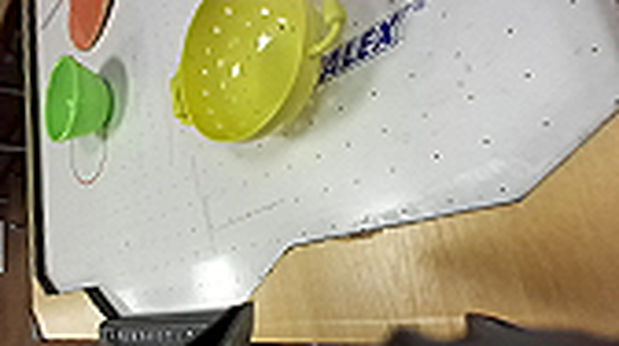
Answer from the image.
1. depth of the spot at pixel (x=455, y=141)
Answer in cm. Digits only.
18.7
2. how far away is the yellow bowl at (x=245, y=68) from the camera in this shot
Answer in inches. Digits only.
10.9
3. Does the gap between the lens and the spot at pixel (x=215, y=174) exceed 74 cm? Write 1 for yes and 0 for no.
0
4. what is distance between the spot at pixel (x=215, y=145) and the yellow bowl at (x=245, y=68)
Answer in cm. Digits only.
8.3
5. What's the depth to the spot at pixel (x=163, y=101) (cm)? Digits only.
38.3
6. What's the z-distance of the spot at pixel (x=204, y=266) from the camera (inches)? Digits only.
12.7
